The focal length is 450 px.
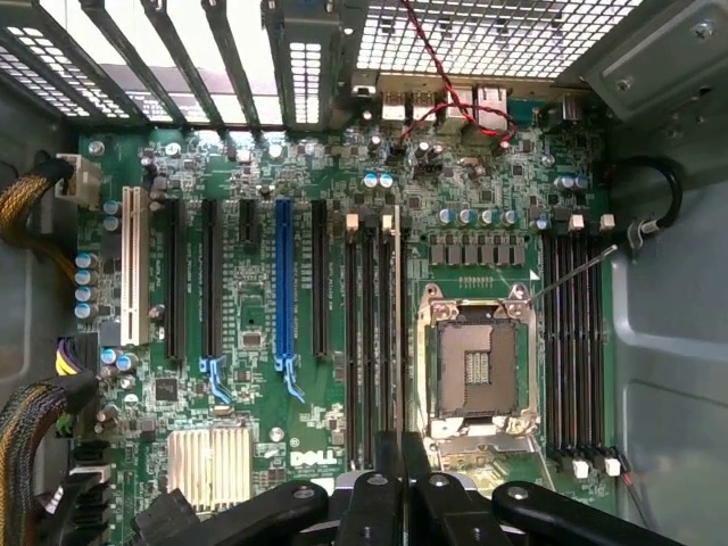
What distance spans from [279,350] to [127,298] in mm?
86

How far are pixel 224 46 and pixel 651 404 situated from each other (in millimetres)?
288

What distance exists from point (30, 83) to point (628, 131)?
0.32m

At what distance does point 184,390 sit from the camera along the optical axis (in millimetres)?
255

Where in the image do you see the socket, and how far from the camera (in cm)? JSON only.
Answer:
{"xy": [476, 364], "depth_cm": 27.4}

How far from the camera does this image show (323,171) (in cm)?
26.9

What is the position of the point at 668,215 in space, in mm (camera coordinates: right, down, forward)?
(166, -34, 241)

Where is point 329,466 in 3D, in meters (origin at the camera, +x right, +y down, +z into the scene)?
(-0.020, 0.111, 0.263)

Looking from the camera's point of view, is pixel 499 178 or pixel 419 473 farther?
pixel 499 178

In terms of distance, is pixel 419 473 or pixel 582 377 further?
pixel 582 377

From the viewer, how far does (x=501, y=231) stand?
27.9 cm

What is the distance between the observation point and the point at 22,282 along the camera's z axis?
21.5cm

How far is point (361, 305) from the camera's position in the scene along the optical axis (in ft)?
0.88

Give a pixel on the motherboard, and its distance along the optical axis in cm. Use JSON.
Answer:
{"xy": [263, 375], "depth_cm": 26.0}

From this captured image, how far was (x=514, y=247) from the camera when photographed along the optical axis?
0.27 metres

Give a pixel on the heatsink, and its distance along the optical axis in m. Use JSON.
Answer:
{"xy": [209, 464], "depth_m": 0.249}

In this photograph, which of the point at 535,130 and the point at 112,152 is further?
the point at 535,130

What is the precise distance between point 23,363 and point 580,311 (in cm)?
30.8

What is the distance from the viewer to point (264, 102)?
0.23 meters

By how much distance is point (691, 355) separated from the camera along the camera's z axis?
230 millimetres
